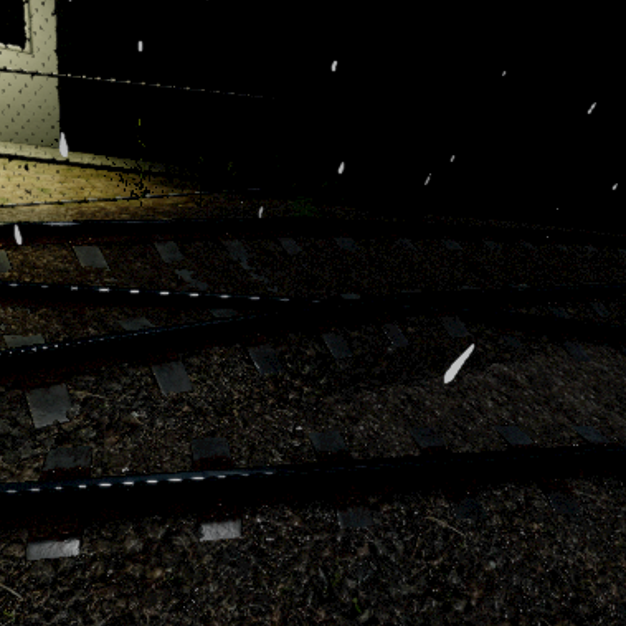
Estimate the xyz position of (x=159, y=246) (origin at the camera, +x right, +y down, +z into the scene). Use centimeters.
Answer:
(-151, -66, 556)

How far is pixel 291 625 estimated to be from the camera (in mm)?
2453

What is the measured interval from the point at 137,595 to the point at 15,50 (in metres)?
8.11

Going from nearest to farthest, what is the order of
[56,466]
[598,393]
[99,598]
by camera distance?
[99,598]
[56,466]
[598,393]

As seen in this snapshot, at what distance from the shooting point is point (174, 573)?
8.38 ft

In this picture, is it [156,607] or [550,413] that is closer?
[156,607]

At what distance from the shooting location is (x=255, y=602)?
8.23ft

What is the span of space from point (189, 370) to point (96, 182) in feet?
16.8

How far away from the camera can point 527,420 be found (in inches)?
162

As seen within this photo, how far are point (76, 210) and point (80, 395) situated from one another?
367 centimetres

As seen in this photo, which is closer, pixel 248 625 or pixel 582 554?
pixel 248 625

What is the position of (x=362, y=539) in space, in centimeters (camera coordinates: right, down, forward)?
(29, 124, 286)

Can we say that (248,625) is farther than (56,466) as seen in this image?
No

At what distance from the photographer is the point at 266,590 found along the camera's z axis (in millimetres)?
2562

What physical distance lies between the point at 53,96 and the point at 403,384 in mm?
7182

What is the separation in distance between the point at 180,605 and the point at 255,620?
0.34m

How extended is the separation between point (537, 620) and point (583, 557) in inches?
23.2

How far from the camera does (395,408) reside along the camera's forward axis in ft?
13.1

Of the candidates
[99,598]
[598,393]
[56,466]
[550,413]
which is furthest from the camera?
[598,393]

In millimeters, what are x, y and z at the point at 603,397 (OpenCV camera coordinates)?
(2730, 791, 4663)

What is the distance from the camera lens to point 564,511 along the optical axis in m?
3.26

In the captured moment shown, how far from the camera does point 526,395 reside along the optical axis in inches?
176

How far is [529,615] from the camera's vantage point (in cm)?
267
